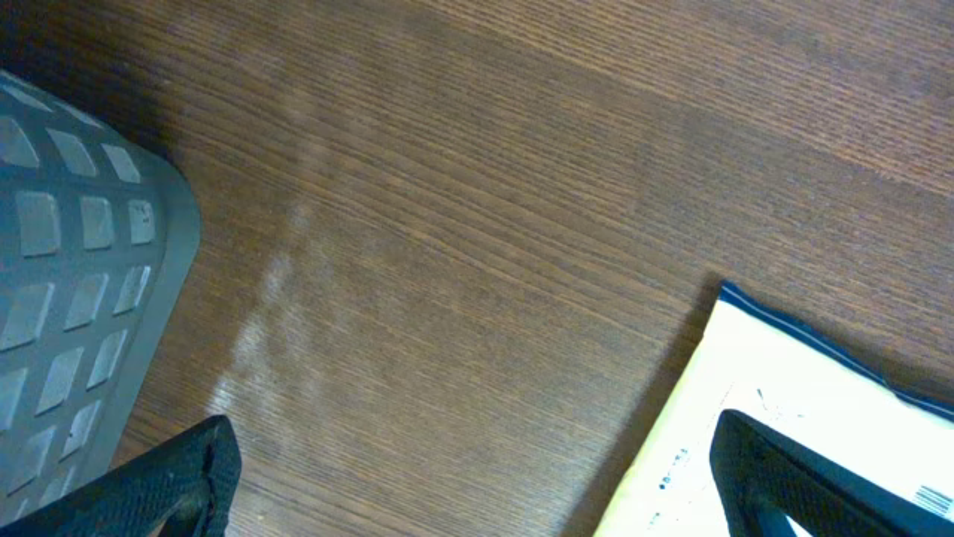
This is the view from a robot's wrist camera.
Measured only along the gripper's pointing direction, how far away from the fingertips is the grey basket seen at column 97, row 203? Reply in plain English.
To be level with the grey basket seen at column 97, row 203, the gripper must still advance 3.8 inches.
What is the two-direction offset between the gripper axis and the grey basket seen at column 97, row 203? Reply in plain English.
To center the grey basket seen at column 97, row 203 on the tool axis, the gripper moves 5.4 inches left and 0.7 inches up.
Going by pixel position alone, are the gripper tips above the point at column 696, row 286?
No.
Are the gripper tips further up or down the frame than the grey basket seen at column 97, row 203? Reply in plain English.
In the frame, the gripper tips appear further down.
